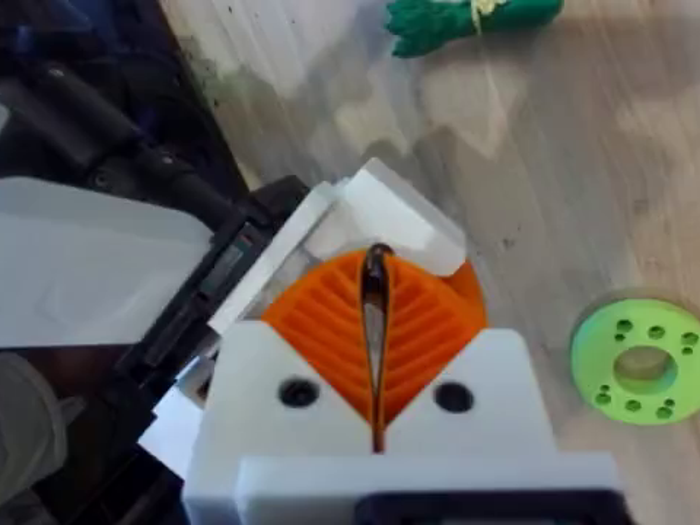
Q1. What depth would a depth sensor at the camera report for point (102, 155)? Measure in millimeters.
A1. 216

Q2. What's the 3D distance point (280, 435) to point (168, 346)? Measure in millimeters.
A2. 132

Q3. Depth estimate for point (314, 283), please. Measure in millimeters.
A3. 162

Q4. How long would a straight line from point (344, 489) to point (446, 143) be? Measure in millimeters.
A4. 303

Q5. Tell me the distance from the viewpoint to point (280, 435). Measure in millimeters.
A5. 110

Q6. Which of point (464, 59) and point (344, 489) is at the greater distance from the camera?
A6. point (464, 59)

